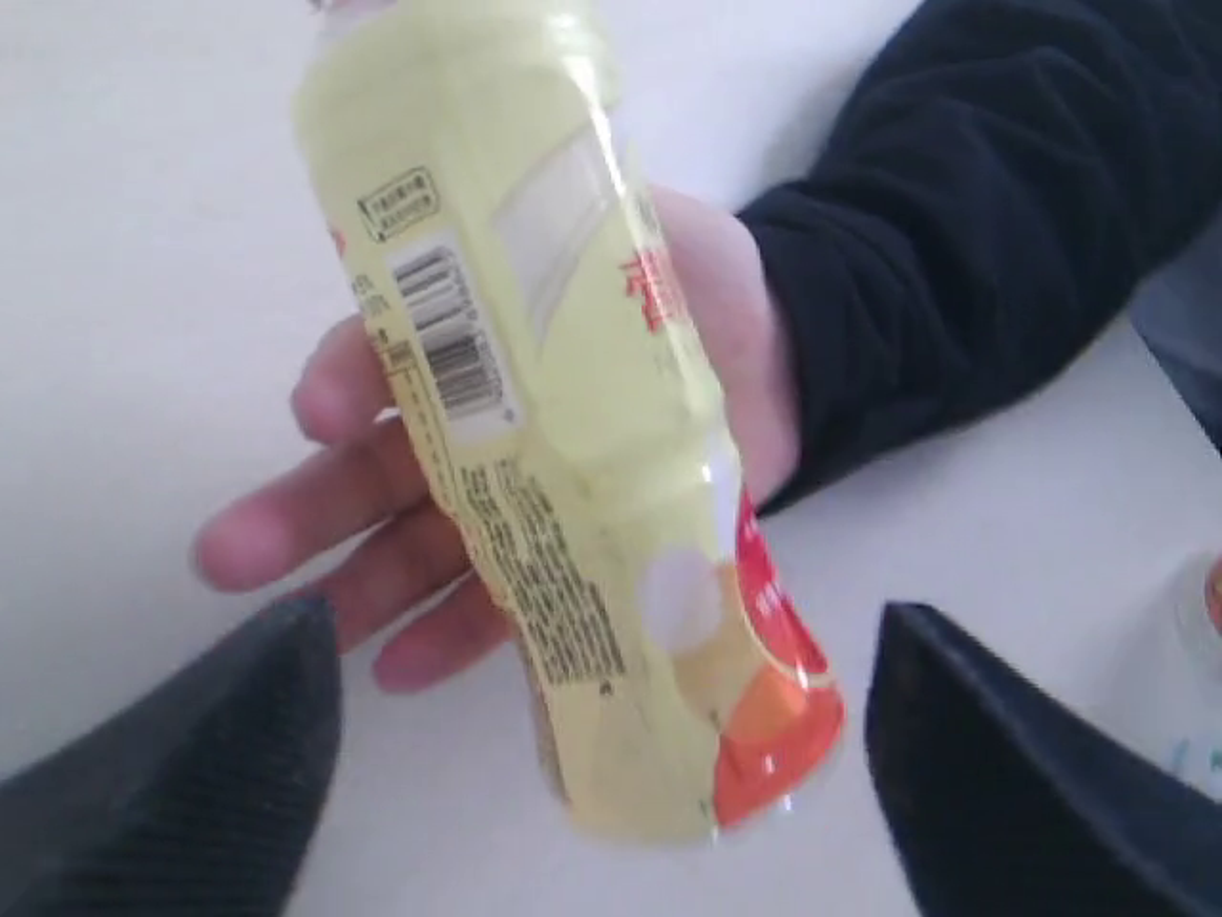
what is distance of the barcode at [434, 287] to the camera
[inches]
around 5.0 inches
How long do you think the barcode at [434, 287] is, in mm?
around 23 millimetres
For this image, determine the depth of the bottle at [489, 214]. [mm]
around 121 millimetres
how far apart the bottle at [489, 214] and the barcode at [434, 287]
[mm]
around 13 millimetres
